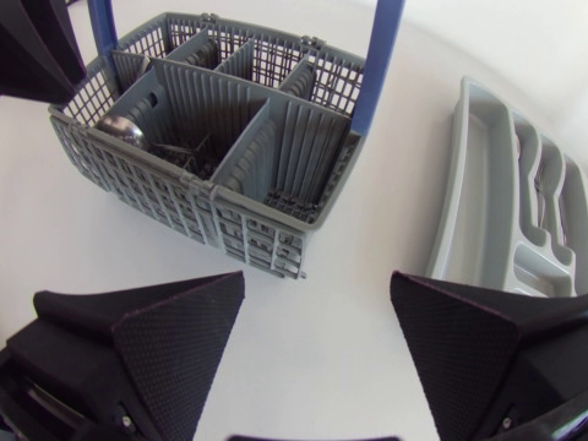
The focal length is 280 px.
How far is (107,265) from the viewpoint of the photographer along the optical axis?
214 mm

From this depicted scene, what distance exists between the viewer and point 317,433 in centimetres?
17.7

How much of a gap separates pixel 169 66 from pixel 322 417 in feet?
0.990

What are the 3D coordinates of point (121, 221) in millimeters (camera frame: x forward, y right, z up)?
(233, -167, -3)

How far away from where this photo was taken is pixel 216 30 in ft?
0.689

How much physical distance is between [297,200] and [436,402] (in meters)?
0.183

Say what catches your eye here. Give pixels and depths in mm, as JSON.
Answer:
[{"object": "organizer", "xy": [455, 184], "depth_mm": 234}, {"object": "spoon", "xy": [124, 129], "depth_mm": 149}, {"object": "basket", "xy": [185, 201], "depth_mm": 146}]

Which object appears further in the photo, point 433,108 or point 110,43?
point 433,108

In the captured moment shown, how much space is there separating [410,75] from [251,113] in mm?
339

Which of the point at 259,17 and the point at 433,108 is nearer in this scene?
the point at 433,108

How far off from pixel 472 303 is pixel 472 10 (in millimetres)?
674

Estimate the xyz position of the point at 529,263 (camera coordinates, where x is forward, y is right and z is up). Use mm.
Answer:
(229, 263, -54)

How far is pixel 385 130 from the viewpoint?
315mm

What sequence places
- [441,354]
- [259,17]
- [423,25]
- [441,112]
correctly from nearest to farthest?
[441,354], [441,112], [259,17], [423,25]

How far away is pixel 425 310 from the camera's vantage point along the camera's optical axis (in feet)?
0.268

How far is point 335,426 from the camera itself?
180 mm

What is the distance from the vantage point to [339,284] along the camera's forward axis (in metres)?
0.233

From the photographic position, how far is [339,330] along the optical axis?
21.6cm
